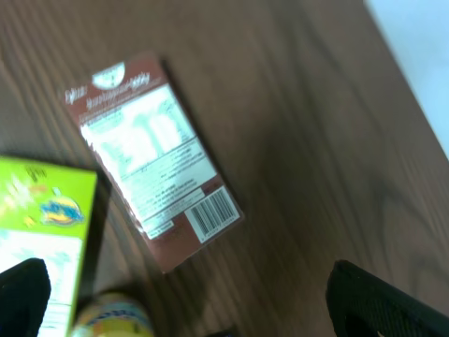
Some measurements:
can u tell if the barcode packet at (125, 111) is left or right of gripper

left

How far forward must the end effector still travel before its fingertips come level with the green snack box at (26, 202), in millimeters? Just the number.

100

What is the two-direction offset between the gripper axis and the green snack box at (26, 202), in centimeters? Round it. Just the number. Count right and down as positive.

[-11, 4]

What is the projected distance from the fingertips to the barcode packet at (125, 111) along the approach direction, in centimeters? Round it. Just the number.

15

